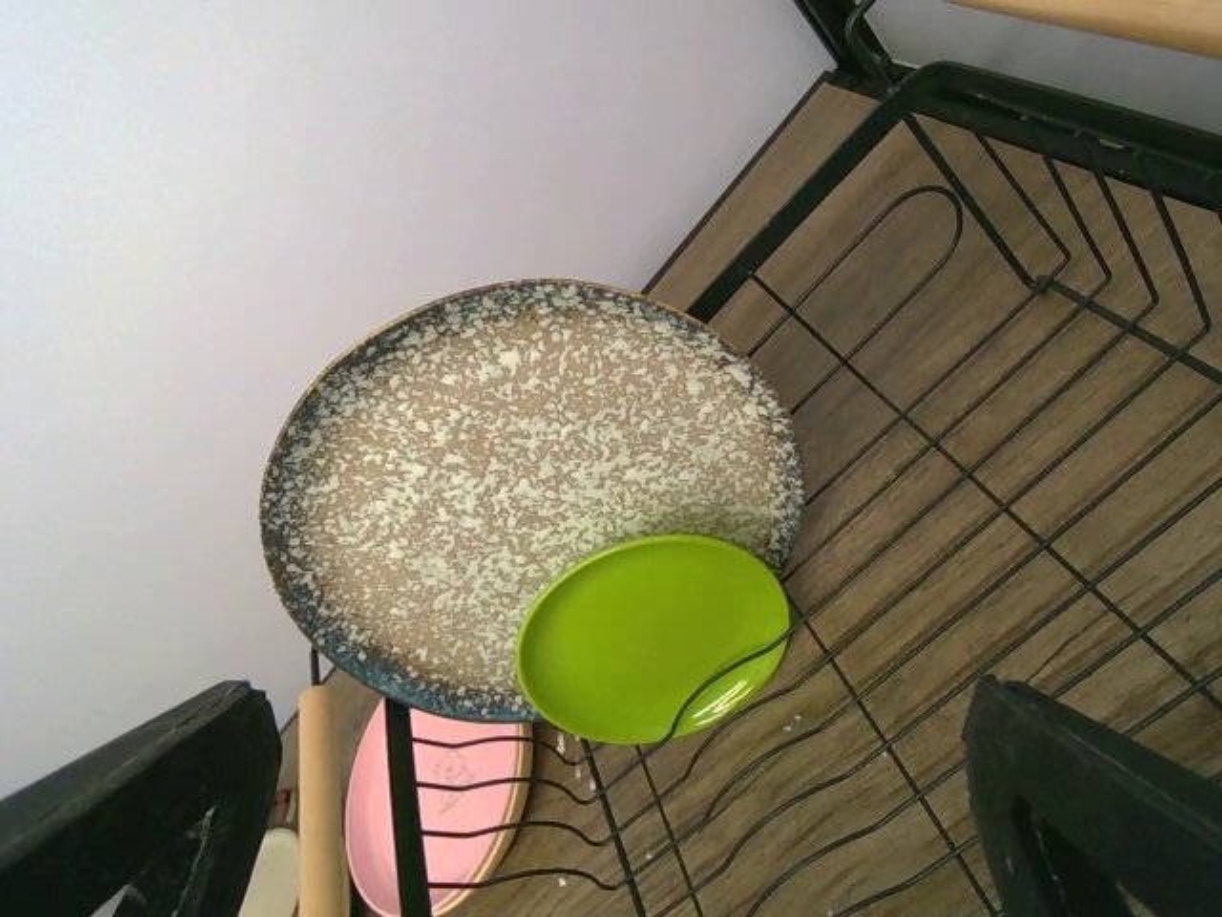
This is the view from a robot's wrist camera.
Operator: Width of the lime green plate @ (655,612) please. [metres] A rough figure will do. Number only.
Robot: 0.15
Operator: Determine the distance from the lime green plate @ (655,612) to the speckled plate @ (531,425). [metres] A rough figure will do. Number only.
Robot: 0.13
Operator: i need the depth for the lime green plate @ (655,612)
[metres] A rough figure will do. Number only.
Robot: 0.41
